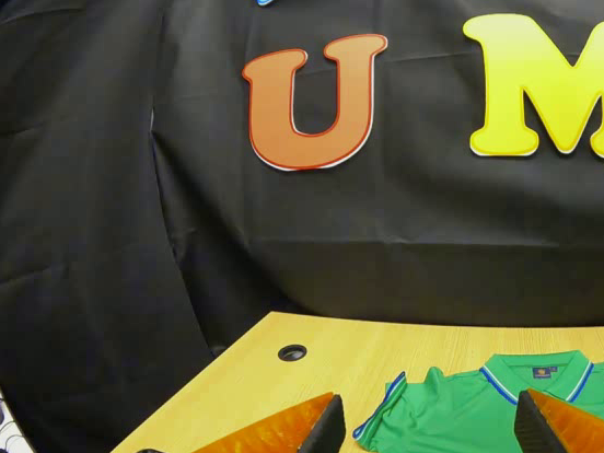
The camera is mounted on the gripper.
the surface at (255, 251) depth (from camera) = 73.2 centimeters
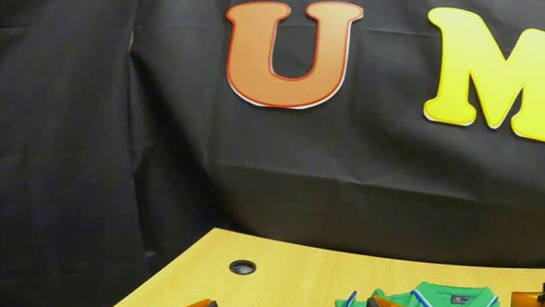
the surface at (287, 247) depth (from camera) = 60.3 centimeters
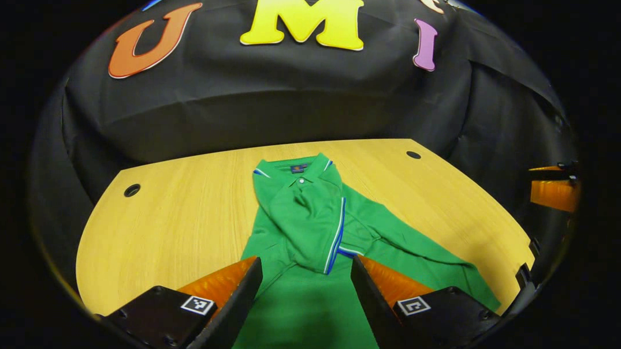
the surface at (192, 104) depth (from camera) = 37.0 centimeters
